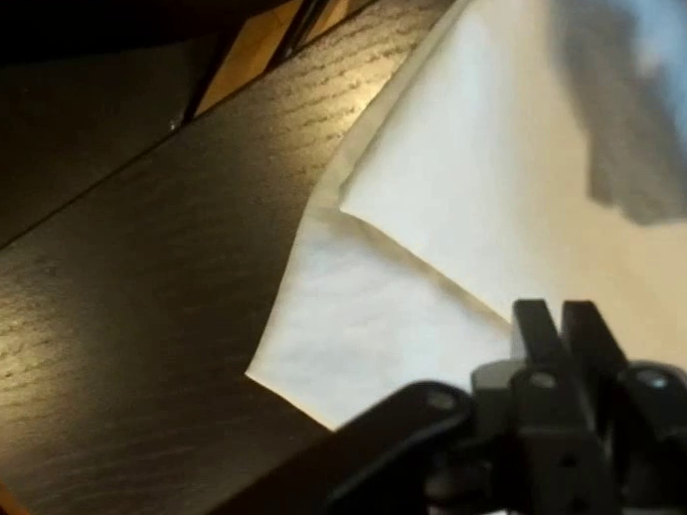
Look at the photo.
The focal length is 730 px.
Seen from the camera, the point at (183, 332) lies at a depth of 12.2 inches.
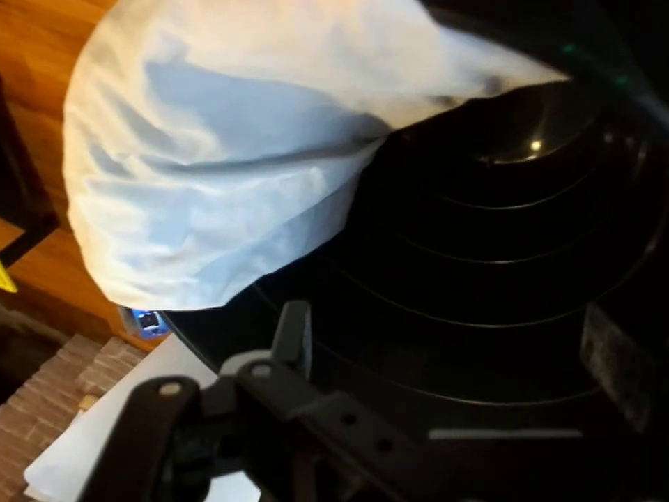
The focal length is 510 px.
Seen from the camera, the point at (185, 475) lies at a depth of 4.3 inches.
